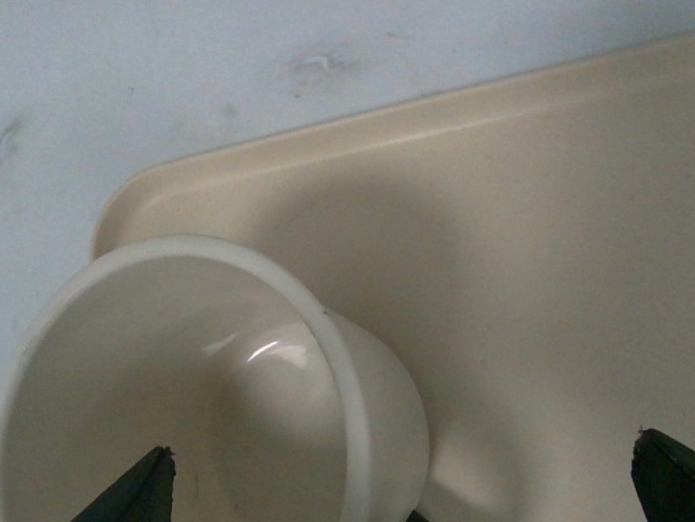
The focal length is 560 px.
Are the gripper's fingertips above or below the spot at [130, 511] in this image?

In the image, the gripper's fingertips are above the spot at [130, 511].

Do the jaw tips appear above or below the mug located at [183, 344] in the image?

In the image, the jaw tips are below the mug located at [183, 344].

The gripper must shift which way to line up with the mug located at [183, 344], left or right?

From the hand's current position, the mug located at [183, 344] is to the left.

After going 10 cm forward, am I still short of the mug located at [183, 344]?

no

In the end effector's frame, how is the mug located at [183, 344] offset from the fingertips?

In the end effector's own frame, reaching the mug located at [183, 344] takes a move of 5.7 cm to the left, 2.7 cm down and 7.9 cm forward.

